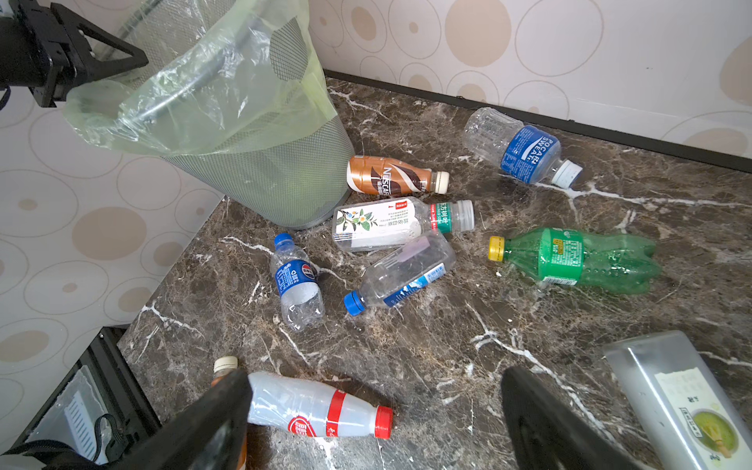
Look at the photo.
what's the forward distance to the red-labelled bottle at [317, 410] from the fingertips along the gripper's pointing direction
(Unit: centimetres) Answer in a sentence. The fingertips would come level with the red-labelled bottle at [317, 410] after a forward move of 13 centimetres.
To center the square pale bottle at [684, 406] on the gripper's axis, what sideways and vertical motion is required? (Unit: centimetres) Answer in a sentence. Aligning the claw with the square pale bottle at [684, 406] in gripper coordinates takes 27 centimetres right and 14 centimetres down.
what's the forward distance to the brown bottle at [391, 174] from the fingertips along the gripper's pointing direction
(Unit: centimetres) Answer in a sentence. The fingertips would come level with the brown bottle at [391, 174] after a forward move of 34 centimetres.
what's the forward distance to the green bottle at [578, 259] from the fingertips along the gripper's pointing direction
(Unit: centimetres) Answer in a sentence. The fingertips would come level with the green bottle at [578, 259] after a forward move of 18 centimetres.
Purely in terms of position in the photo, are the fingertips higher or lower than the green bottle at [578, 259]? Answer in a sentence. In the photo, the fingertips appear lower than the green bottle at [578, 259].
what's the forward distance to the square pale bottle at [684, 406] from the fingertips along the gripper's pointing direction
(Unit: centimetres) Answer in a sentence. The fingertips would come level with the square pale bottle at [684, 406] after a forward move of 7 centimetres.
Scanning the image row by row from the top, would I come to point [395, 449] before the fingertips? No.
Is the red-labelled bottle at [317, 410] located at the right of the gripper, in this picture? No.
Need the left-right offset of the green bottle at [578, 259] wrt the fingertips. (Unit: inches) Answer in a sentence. Seen from the wrist camera, the green bottle at [578, 259] is offset from the fingertips by 9 inches right.
